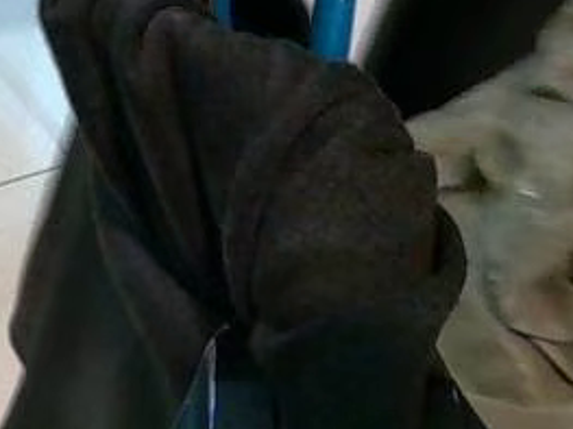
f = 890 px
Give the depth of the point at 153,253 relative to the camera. I'd say 11.2 centimeters.
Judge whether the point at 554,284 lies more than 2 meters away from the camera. no
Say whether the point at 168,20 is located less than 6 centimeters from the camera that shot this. no
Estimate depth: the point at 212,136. Roughly 9.7 centimeters.
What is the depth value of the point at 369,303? Around 7.5 centimeters.
